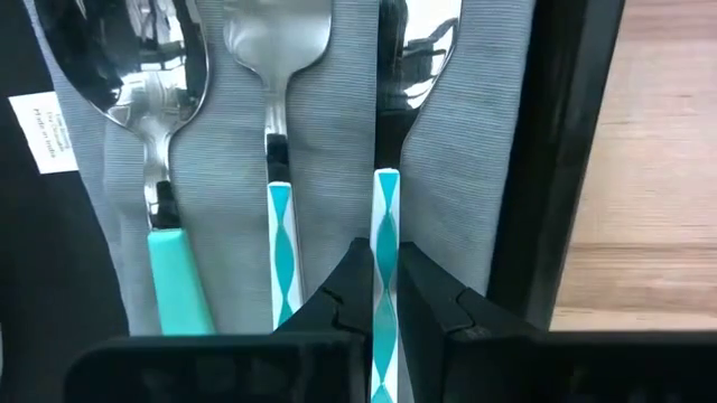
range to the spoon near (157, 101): 10.1 centimeters.
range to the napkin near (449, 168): 10.4 centimeters.
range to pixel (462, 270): 11.4 centimeters.
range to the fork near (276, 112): 10.0 centimeters.
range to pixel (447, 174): 10.5 centimeters.
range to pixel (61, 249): 13.3 centimeters.
